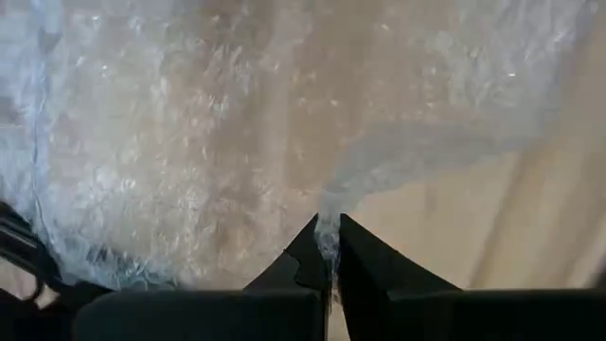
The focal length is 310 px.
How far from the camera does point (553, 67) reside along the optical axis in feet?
0.46

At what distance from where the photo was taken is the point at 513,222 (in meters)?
0.16

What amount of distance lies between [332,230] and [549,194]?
0.13 meters

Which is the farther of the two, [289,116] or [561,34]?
[289,116]

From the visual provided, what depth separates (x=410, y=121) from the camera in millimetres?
171

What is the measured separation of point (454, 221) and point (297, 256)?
0.14 meters

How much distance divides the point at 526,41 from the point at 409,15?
0.06 metres

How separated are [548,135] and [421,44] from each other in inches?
2.98

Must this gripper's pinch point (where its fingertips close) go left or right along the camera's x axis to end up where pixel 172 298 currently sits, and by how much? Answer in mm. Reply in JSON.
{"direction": "left", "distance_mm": 25}

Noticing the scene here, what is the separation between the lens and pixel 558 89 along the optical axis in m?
0.14

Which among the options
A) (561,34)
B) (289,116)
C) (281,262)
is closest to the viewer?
(281,262)

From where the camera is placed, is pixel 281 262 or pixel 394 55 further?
pixel 394 55

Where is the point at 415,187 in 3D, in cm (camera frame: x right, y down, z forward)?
(6.4, 0.8, 17.8)

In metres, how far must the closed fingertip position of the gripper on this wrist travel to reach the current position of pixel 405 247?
0.09

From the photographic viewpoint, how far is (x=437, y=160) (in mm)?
171

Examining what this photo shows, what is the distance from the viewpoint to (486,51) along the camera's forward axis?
14.8cm

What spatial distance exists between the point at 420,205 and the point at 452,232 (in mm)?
24

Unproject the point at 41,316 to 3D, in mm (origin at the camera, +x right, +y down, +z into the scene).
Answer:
(-217, 118, 249)

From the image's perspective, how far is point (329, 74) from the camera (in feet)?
0.58

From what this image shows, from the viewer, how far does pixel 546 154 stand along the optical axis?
0.15 meters

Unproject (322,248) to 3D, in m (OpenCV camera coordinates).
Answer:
(0.004, 0.019, 0.077)

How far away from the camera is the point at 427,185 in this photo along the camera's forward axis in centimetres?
17.5

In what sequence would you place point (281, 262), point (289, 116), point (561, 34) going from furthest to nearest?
point (289, 116), point (561, 34), point (281, 262)

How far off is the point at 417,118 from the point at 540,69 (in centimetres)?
5.8

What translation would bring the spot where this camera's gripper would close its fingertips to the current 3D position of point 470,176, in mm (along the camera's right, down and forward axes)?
(79, -17, 56)

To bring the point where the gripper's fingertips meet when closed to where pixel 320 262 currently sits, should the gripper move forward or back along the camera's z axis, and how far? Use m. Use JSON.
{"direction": "back", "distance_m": 0.041}
